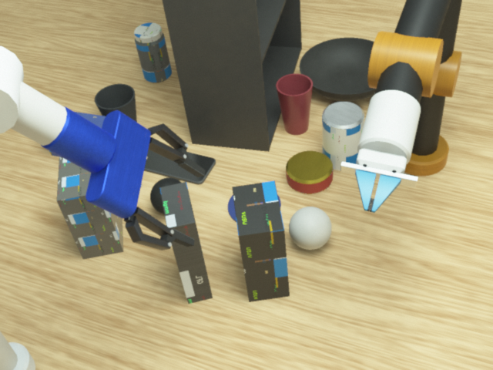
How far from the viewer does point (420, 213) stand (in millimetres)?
1097

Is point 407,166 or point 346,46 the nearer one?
point 407,166

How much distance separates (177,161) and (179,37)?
0.41 metres

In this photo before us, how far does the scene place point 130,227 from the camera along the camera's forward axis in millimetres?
677

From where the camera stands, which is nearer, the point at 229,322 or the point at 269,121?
the point at 229,322

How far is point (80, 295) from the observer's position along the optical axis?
1.04 metres

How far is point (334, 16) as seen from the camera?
1551 mm

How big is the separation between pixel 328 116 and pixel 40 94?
62.9 centimetres

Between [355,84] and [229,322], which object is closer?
[229,322]

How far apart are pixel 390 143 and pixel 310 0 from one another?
97.0 centimetres

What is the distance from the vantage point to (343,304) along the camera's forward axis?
3.232 feet

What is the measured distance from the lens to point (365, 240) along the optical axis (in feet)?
3.50

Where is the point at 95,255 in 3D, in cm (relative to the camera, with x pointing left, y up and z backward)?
(25.7, -12.0, -109.3)

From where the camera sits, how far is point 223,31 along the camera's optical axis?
106.5 cm

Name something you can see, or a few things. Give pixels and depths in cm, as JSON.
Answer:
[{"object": "jar", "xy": [152, 52], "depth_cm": 136.7}, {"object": "bowl", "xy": [340, 68], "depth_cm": 139.4}]

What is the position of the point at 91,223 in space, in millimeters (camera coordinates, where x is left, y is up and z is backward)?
(251, -63, -1037)

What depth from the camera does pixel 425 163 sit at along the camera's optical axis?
113.2cm

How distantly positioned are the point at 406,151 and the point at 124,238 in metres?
0.56
